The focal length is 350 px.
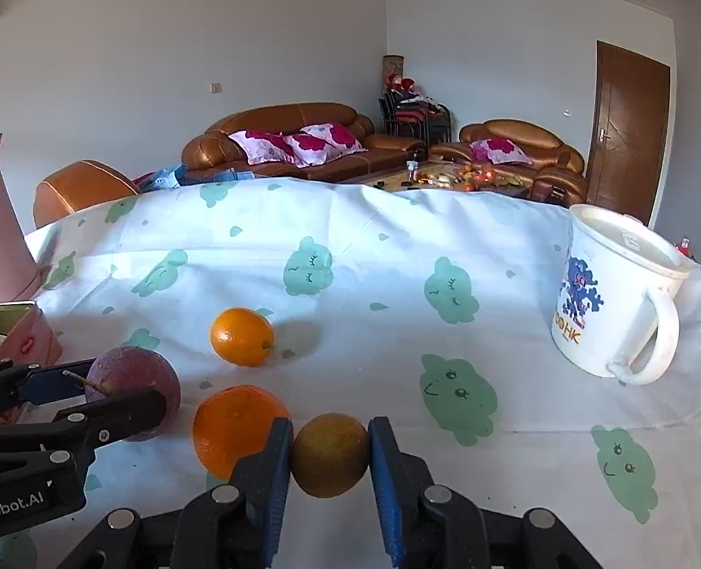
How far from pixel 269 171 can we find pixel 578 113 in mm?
3299

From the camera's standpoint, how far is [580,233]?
187 mm

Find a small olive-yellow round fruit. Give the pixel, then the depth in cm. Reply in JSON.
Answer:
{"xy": [330, 455], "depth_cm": 9.7}

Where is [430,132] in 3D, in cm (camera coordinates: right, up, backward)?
(89.8, 171.7, -358.5)

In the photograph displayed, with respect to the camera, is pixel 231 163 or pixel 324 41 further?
pixel 324 41

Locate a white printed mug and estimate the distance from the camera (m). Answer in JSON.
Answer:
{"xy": [618, 299], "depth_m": 0.166}

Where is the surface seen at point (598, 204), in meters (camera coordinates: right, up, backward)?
(2.759, 1.008, -3.125)

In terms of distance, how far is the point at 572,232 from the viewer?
20.0 cm

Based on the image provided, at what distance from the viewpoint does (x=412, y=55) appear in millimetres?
3681

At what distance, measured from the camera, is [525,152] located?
2949 mm

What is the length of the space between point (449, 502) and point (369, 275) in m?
0.24

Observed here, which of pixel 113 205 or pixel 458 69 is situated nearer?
pixel 113 205

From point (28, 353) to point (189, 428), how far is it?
15.2 cm

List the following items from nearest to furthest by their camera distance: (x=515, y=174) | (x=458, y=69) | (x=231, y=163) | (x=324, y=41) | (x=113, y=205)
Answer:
(x=113, y=205)
(x=231, y=163)
(x=515, y=174)
(x=324, y=41)
(x=458, y=69)

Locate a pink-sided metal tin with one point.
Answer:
(0, 326)

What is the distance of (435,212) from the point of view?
12.03 inches

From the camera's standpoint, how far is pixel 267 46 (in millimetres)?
2608

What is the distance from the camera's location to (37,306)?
188mm

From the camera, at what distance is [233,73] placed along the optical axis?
2.48m

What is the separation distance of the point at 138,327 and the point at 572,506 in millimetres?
310
